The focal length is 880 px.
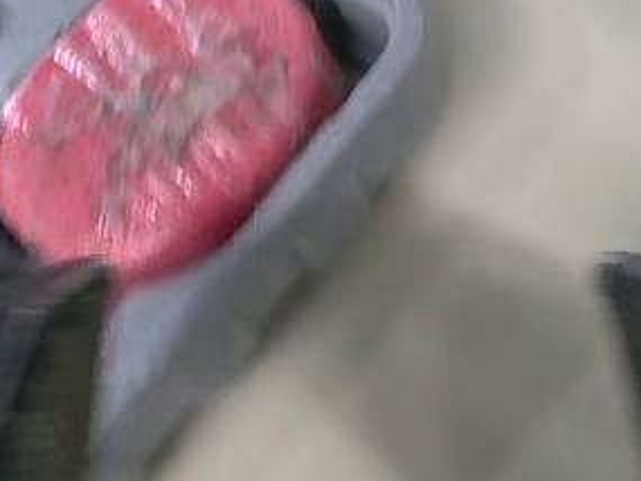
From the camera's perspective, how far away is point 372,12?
0.13 m

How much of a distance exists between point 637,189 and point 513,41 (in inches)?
1.18

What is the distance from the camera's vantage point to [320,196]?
0.397 feet

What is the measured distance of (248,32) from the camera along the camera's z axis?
5.21 inches

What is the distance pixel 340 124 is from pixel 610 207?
37mm

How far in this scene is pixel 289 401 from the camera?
121mm

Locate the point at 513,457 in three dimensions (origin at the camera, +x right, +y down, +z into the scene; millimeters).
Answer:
(23, 26, 107)

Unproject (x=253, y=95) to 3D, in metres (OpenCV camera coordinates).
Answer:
(-0.010, -0.021, 0.126)

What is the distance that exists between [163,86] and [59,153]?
2.0cm

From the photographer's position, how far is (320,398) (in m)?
0.12

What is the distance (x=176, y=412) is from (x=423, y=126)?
54mm

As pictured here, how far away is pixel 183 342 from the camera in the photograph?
11.9 cm

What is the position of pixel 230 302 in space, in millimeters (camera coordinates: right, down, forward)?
(-12, 8, 121)

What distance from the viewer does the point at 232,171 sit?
122mm

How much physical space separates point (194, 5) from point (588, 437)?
0.09 m

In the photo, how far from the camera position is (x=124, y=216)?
12.6 cm

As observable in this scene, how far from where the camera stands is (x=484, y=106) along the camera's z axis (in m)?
0.13
